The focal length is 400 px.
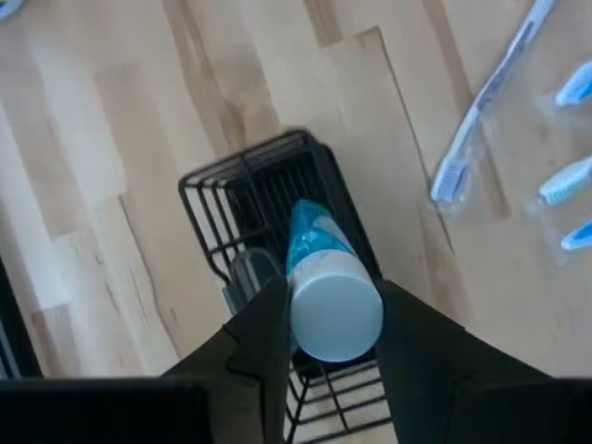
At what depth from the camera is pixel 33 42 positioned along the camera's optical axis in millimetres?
297

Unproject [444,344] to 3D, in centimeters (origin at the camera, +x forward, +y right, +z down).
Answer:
(6.9, 2.6, 2.1)

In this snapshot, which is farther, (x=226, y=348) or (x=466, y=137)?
(x=466, y=137)

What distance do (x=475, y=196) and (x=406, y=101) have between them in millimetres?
78

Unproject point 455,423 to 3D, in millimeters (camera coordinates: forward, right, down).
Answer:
(60, 24, 31)

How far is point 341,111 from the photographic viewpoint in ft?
0.89

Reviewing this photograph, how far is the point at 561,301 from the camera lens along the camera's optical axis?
264 millimetres

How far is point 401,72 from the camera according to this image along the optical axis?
0.863 ft

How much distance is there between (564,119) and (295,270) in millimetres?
237

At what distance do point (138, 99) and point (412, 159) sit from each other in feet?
0.66

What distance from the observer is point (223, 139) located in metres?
0.29

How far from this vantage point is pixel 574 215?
0.26m

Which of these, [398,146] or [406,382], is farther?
[398,146]

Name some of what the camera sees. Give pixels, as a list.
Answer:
- black slatted caddy (265, 202)

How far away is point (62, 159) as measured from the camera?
306 mm

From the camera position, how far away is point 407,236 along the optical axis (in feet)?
0.90

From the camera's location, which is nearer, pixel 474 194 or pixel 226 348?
pixel 226 348

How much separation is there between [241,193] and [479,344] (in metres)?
0.23
